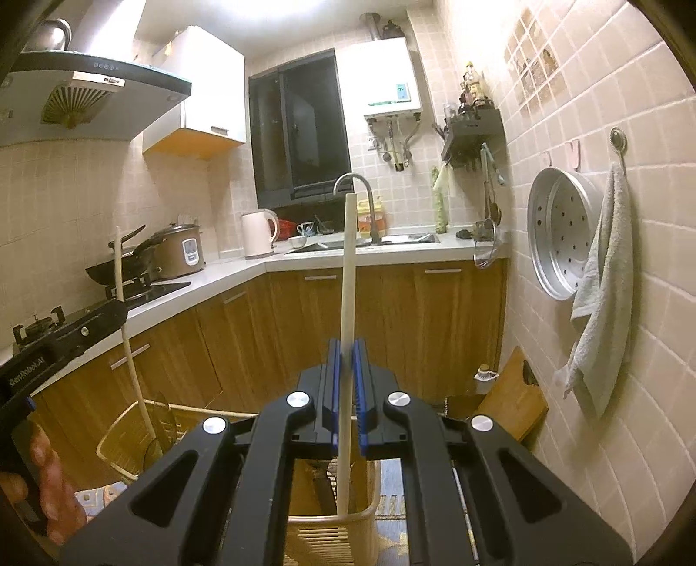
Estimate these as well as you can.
Seen from the camera, the spot at x=520, y=256 lies at a depth of 77.3 centimeters.
Along the camera's viewing axis, the spot at x=473, y=385 is 109.8 centimeters out.
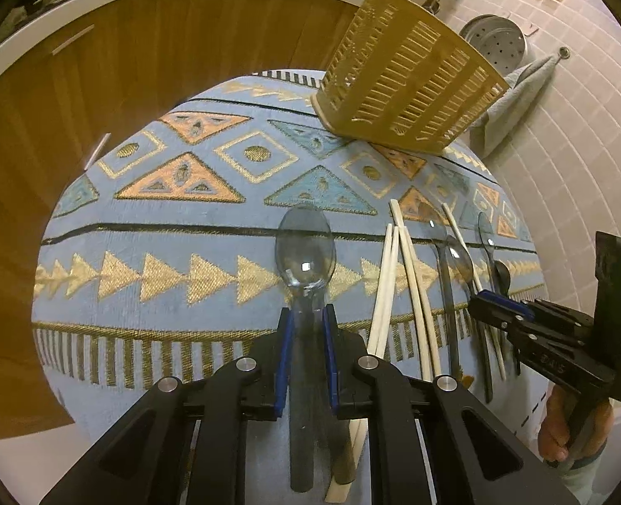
Seen from the camera, the spot at x=177, y=389 lies at a depth of 6.1 centimeters.
Along the camera's viewing axis, the spot at x=332, y=356 is 8.6 centimeters out.
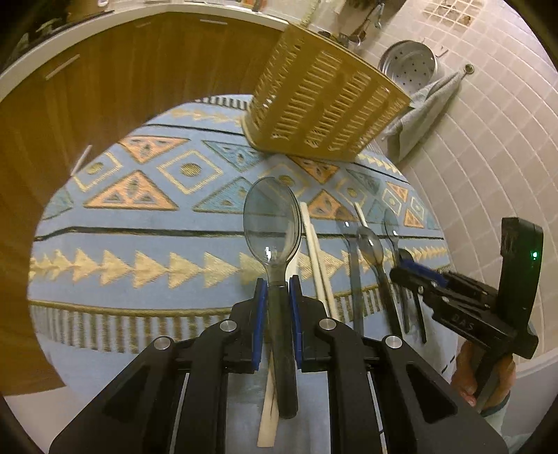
Seen from the camera, the spot at x=101, y=258 lies at a depth of 11.8 centimeters.
Along the camera's viewing axis, the spot at x=349, y=84 is 17.3 centimeters out.
